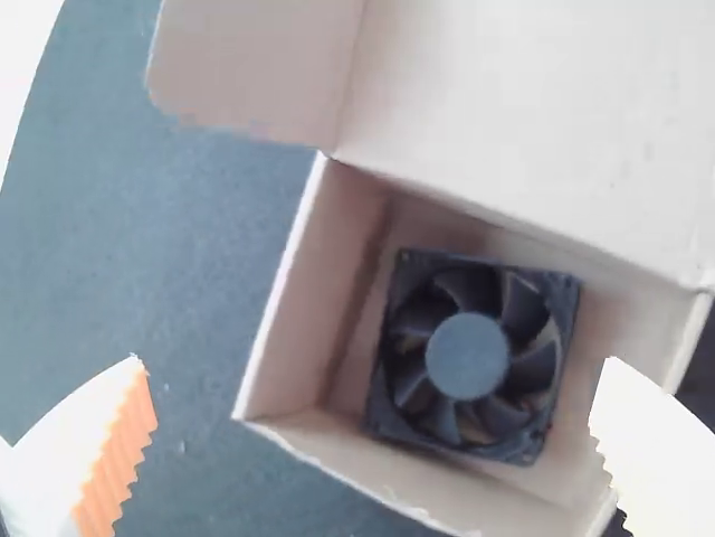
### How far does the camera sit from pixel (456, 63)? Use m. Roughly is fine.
0.23 metres.

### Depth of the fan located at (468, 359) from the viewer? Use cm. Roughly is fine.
27 centimetres.

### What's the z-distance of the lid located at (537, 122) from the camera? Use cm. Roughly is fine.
22 centimetres.

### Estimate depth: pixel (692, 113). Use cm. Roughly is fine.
19 centimetres.

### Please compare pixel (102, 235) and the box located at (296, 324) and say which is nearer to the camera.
The box located at (296, 324).

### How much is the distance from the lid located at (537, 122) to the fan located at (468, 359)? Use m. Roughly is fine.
0.11 metres.

